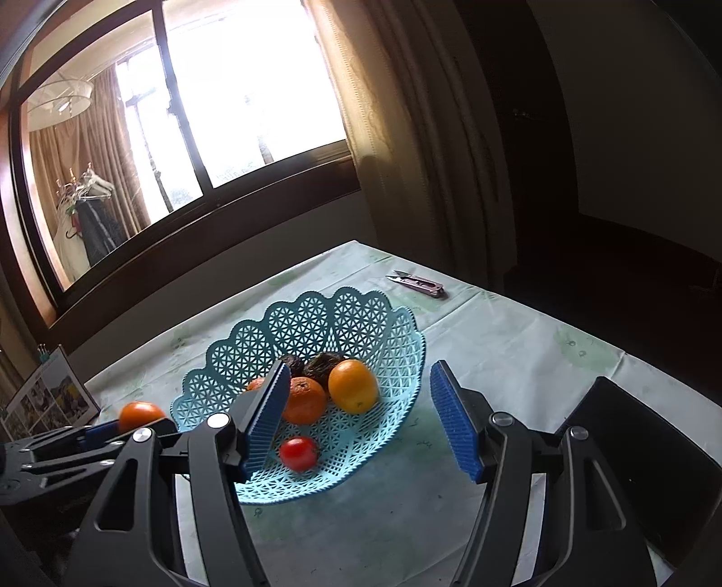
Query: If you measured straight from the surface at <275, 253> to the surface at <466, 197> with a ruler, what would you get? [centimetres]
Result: 60.9
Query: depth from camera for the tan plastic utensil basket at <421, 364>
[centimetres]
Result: no tan plastic utensil basket in view
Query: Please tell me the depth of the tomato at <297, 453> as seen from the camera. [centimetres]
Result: 15.7
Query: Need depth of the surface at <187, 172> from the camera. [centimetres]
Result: 64.8
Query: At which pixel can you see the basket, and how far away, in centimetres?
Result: <312, 325>, 27.3 centimeters
